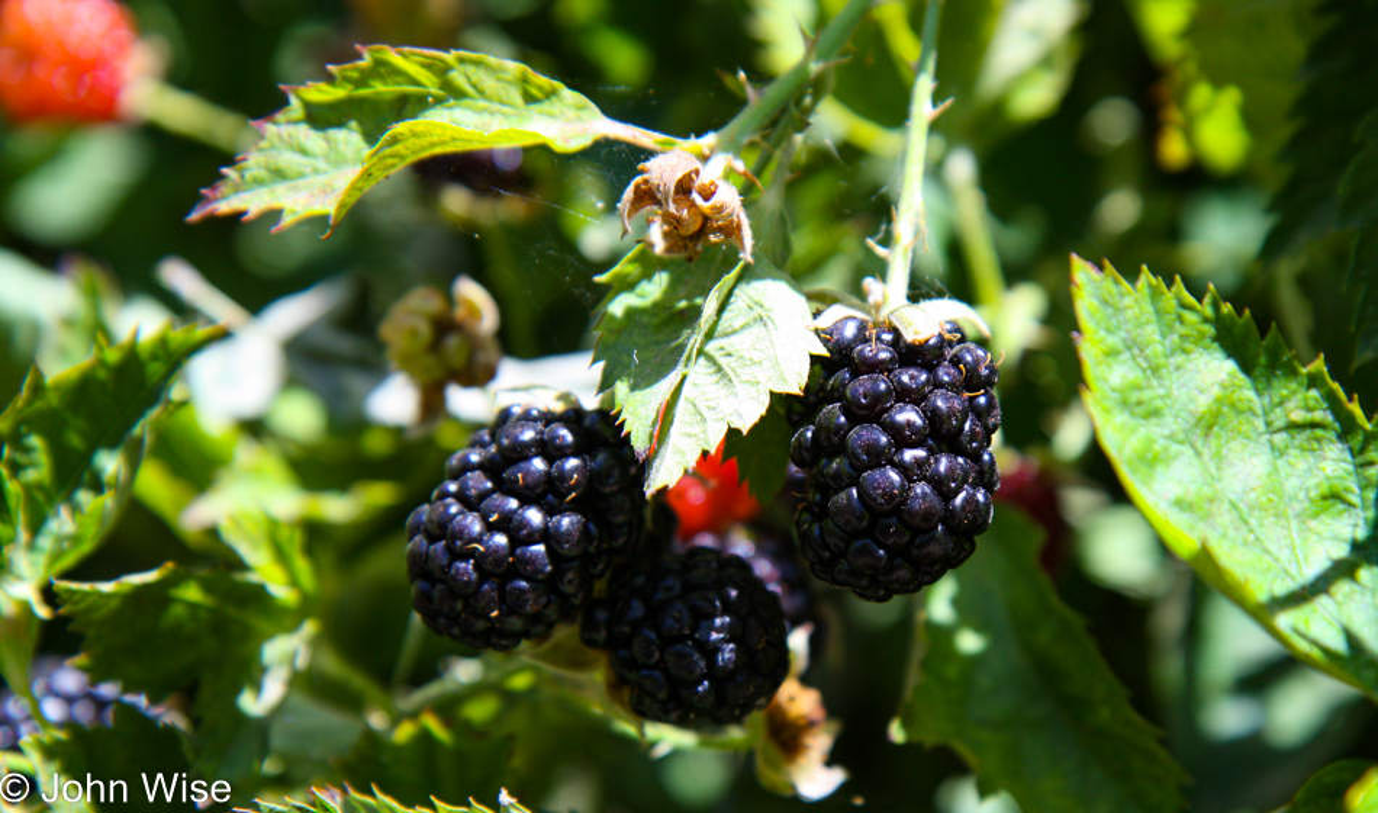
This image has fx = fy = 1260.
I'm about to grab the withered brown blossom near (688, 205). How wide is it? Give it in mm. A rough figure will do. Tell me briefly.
roughly 12 mm
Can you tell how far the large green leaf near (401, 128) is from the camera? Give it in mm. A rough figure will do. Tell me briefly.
About 112 mm from the camera.
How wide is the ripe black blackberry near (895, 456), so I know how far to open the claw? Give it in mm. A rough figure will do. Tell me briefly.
roughly 18 mm
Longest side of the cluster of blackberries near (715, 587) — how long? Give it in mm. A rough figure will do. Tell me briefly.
Around 55 mm, longest side.
